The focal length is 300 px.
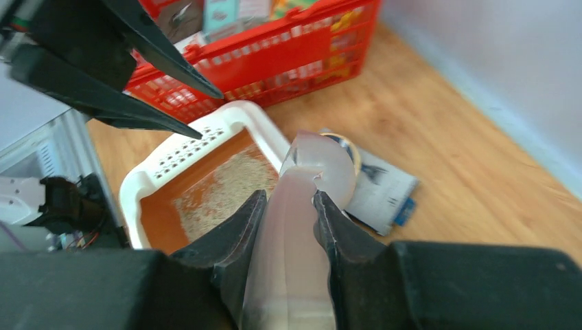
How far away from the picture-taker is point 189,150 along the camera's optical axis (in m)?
0.51

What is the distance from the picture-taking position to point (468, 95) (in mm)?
574

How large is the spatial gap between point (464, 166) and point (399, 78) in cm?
21.7

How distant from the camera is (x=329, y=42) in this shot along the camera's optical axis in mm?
481

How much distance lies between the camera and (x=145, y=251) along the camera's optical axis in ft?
0.12

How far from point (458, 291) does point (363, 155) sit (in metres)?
0.51

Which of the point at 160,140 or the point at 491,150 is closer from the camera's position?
the point at 491,150

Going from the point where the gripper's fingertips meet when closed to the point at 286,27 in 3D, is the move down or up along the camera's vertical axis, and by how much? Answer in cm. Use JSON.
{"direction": "up", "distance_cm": 20.5}

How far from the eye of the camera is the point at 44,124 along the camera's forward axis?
731 mm

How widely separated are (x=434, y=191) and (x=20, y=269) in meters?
0.57

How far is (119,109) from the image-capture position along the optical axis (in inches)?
8.18

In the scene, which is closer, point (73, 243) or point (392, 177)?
point (392, 177)

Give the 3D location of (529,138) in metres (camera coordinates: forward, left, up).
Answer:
(0.528, -0.438, 0.045)

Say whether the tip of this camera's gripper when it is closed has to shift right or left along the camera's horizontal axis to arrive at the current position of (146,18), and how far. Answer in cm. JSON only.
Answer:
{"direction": "left", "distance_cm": 9.4}

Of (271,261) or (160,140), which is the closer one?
(271,261)

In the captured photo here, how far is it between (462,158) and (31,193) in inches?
28.61

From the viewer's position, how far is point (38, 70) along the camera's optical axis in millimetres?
162

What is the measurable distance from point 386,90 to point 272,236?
56.8cm

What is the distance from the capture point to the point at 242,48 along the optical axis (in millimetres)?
436

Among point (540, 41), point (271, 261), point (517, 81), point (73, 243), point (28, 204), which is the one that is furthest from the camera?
point (73, 243)

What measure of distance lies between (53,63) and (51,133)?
2.331ft

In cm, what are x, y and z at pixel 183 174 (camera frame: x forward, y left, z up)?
(56.8, 20.2, -2.2)

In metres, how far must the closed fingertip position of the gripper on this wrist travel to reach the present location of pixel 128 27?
0.16

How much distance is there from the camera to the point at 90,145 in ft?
2.25

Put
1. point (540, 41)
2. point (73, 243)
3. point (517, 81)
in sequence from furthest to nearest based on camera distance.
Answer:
point (73, 243)
point (517, 81)
point (540, 41)

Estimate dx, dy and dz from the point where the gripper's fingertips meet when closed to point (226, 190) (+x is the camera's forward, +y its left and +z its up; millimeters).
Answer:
(431, 116, -36)

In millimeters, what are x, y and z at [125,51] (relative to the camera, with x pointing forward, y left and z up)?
(232, 129, 89)
